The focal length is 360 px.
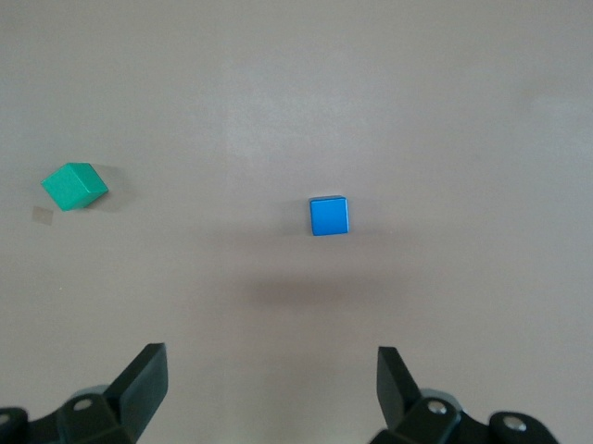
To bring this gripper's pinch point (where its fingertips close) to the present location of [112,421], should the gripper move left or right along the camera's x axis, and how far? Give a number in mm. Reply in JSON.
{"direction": "left", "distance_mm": 44}

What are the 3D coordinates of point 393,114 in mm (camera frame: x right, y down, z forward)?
(136, -158, 516)

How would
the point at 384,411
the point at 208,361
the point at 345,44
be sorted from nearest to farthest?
the point at 384,411 → the point at 345,44 → the point at 208,361

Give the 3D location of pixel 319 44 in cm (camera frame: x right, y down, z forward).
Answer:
(2.8, -25.1, 50.0)

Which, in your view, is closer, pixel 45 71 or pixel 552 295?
pixel 45 71

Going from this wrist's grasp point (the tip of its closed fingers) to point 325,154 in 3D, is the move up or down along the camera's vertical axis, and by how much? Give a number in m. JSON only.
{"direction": "up", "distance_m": 0.160}

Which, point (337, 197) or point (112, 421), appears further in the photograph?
point (337, 197)

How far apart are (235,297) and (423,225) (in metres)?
0.309

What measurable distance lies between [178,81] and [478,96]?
0.431m

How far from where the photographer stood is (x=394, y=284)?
556mm

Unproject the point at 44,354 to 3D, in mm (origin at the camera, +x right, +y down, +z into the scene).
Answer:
(-410, 212, 571)

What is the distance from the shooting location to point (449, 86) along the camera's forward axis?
1.674 ft

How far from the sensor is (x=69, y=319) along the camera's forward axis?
56.2cm

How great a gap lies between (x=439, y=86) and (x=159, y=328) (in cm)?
56.0

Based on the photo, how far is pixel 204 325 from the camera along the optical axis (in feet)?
1.853

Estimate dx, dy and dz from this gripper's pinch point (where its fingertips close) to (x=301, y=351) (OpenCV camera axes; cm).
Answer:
(1.5, 14.6, 40.9)

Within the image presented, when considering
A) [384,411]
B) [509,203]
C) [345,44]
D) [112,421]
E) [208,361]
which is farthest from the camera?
[208,361]

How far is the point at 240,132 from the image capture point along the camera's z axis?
51.9 centimetres

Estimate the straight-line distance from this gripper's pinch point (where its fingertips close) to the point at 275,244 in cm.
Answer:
38.3

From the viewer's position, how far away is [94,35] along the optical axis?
497 mm

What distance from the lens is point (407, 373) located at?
0.123 m

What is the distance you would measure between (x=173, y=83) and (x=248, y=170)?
0.162 metres

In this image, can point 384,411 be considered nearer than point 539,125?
Yes

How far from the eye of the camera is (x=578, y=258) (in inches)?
21.72

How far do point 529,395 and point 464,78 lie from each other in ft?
1.707

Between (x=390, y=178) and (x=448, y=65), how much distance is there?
179mm

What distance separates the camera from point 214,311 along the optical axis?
1.842 feet
